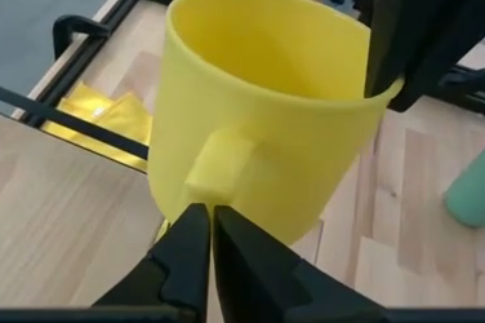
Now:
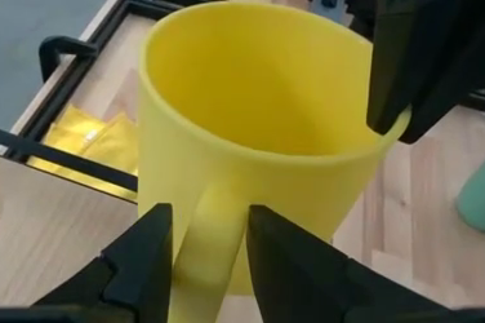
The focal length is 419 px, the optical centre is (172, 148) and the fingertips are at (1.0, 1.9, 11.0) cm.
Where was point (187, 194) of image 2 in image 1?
[197, 140]
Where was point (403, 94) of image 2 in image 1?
[394, 63]
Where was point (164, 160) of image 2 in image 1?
[183, 106]
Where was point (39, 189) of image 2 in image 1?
[52, 152]
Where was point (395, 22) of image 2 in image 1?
[388, 3]
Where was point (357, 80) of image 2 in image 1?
[358, 61]
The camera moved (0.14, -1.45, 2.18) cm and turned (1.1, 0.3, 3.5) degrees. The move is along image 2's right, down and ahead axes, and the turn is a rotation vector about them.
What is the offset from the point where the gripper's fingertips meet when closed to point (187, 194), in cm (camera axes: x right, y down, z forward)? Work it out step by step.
In image 1: (197, 140)
Lens distortion: small
Corrected for the turn = (197, 140) rotated by (-1.1, -0.3, -3.5) degrees = (195, 147)
Parallax in y = 147 - 194 = -47 px
Pixels from centre = 147 - 148 = -1 px
Depth = (focal length * move down - pixels from centre * move ahead) / parallax = (419 * (-1.45) - (-1) * 2.18) / (-47) = (-607.55 - (-2.18)) / (-47) = -605.37 / (-47) = 12.9 cm
Right of the camera = (x - centre x) * depth / focal length = (187 - 172) * 12.9 / 419 = 0.5 cm
Down from the camera = (y - centre y) * depth / focal length = (194 - 148) * 12.9 / 419 = 1.4 cm
From the fingertips = (right, down, depth) - fingertips = (0.5, 1.4, 12.9) - (1.0, 1.9, 11.0) = (-0.5, -0.5, 1.9) cm
Between the fingers? no
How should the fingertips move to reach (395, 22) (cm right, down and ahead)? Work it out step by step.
In image 1: (388, 3)
Lens distortion: small
Corrected for the turn = (388, 3) rotated by (-1.1, -0.3, -3.5) degrees = (375, 0)
Parallax in y = 0 - 22 = -22 px
Pixels from centre = 0 - 148 = -148 px
Depth = (focal length * move down - pixels from centre * move ahead) / parallax = (419 * (-1.45) - (-148) * 2.18) / (-22) = (-607.55 - (-322.64)) / (-22) = -284.91 / (-22) = 13.0 cm
Right of the camera = (x - centre x) * depth / focal length = (395 - 172) * 13.0 / 419 = 6.9 cm
Down from the camera = (y - centre y) * depth / focal length = (22 - 148) * 13.0 / 419 = -3.9 cm
From the fingertips = (right, down, depth) - fingertips = (6.9, -3.9, 13.0) - (1.0, 1.9, 11.0) = (5.9, -5.8, 2.0) cm
Between the fingers? no
